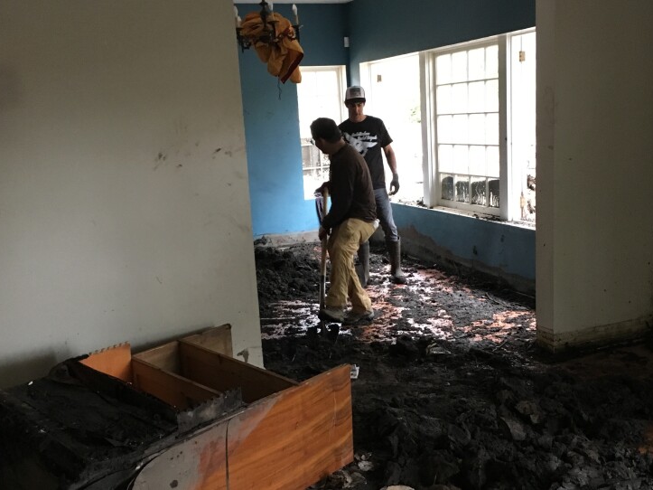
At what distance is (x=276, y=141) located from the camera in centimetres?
735

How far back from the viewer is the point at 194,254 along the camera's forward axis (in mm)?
2965

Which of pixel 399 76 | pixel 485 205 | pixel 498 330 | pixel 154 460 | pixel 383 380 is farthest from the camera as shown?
pixel 399 76

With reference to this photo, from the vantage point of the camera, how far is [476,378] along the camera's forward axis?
3508 millimetres

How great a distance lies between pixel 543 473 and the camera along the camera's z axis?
240cm

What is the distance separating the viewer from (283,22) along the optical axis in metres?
3.62

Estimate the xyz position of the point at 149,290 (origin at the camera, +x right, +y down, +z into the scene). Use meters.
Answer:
(-0.80, 0.21, 2.89)

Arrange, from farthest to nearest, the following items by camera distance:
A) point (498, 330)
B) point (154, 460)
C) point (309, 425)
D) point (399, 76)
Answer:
point (399, 76) → point (498, 330) → point (309, 425) → point (154, 460)

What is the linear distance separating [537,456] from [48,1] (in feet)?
8.80

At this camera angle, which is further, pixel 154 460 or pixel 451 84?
pixel 451 84

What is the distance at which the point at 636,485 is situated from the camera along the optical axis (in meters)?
2.32

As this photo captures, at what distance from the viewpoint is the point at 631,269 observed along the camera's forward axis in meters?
3.86

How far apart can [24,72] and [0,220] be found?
60cm

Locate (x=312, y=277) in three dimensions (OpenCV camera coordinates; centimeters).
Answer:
(-13, 31, 595)

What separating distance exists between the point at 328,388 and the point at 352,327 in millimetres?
2084

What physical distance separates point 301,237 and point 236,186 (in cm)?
462

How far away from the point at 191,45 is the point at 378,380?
203 cm

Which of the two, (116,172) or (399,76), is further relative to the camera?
(399,76)

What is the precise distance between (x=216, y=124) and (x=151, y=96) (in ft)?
1.01

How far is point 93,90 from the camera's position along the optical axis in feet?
8.77

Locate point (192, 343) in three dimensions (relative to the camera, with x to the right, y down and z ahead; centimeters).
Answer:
(-60, 45, 286)

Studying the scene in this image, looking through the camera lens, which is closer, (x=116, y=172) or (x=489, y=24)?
(x=116, y=172)

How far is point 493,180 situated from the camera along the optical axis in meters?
5.46
